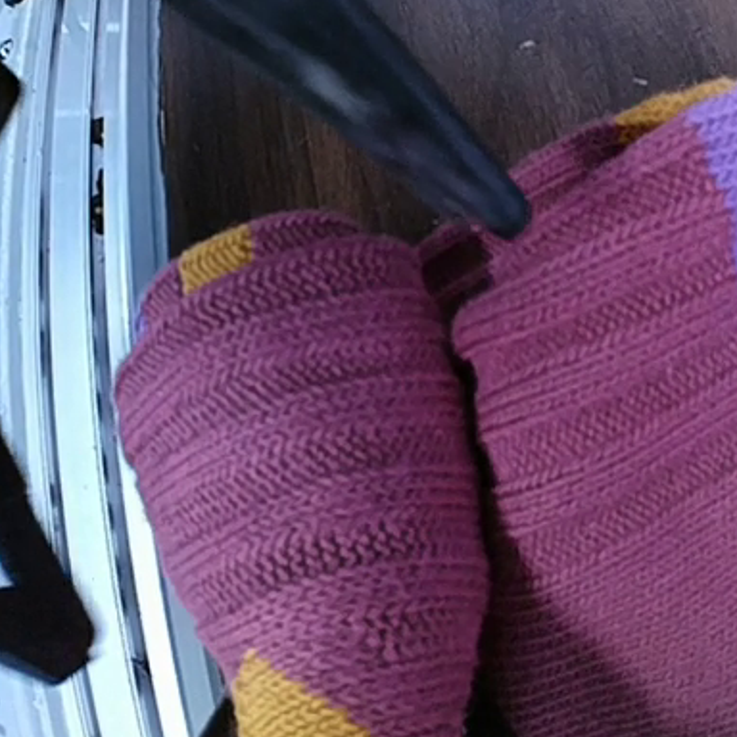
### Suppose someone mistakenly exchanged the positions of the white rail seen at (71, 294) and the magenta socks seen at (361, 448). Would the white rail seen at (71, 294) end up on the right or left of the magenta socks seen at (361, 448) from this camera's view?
Right

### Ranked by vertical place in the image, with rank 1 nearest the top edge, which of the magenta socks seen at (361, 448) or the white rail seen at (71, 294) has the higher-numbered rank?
The magenta socks

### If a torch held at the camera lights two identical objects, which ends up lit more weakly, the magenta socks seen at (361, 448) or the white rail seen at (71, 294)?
The white rail

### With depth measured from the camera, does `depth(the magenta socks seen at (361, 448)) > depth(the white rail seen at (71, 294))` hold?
No

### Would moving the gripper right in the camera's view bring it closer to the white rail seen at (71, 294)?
No

